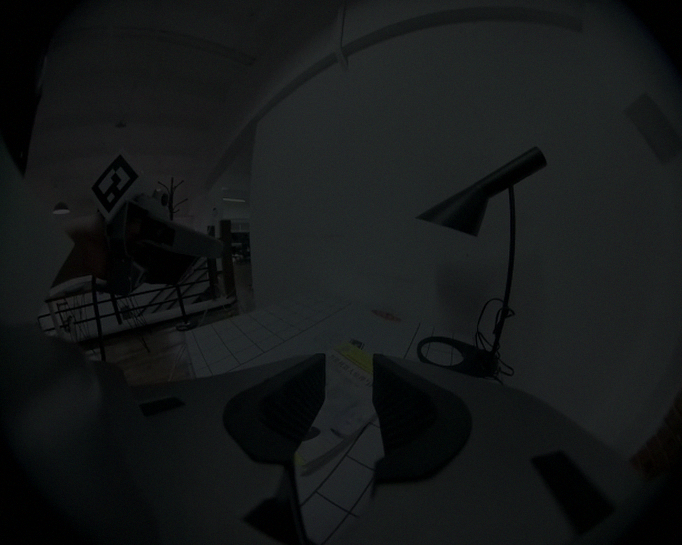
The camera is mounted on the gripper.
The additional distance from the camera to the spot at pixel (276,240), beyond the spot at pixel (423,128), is 67 cm.
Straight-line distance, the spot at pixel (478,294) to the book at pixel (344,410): 51 cm.
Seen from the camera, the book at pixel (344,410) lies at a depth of 24 cm.
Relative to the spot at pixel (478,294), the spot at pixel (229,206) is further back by 372 cm.
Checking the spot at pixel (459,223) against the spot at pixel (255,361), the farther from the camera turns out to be the spot at pixel (255,361).
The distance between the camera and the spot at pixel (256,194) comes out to 126 cm.
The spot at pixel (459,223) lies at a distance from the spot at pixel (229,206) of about 545 cm.
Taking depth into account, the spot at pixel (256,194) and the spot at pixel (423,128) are 128 cm apart.
